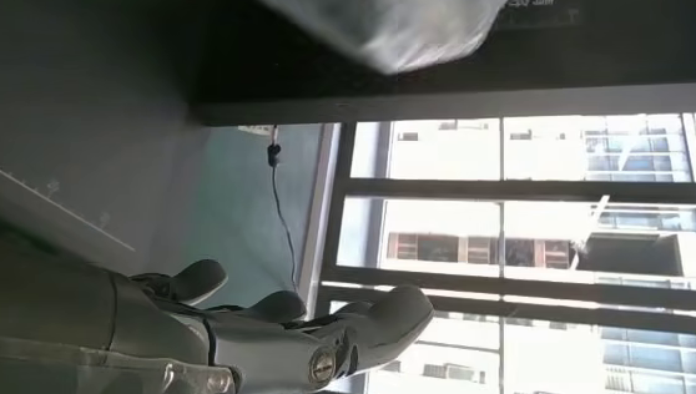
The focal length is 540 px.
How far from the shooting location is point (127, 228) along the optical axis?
1.220ft

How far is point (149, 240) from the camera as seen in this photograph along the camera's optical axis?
0.40 m

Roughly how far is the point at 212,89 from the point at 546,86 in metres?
0.26

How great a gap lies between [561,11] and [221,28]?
0.27 meters

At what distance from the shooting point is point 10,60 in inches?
10.25

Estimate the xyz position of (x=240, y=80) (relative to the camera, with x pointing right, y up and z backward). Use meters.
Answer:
(-0.090, 0.097, -0.434)

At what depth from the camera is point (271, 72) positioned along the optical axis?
0.43 metres

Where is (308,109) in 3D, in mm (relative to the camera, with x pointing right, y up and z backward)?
(-32, 69, -420)

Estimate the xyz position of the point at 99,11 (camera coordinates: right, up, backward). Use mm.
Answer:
(-160, 119, -323)

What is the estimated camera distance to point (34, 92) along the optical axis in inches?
10.95

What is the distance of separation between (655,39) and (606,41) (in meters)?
0.03

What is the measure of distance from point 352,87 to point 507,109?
0.367ft

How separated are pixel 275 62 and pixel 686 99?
0.942 ft

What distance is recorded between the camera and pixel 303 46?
0.43 metres

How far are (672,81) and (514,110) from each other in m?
0.09

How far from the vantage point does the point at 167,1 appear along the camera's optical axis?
39.7cm

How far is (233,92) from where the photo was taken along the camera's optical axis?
0.43 metres

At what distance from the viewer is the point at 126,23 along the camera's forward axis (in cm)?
35.2
